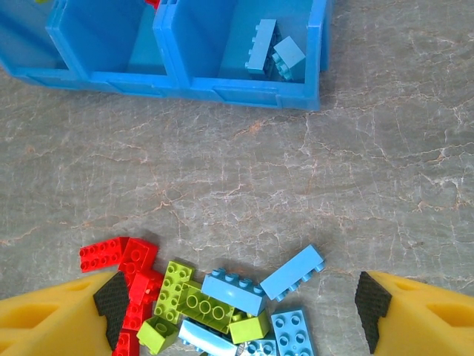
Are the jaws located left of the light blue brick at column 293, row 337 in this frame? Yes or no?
Yes
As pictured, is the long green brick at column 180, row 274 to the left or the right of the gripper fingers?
Left
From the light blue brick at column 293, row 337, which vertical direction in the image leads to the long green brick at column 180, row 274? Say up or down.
Up
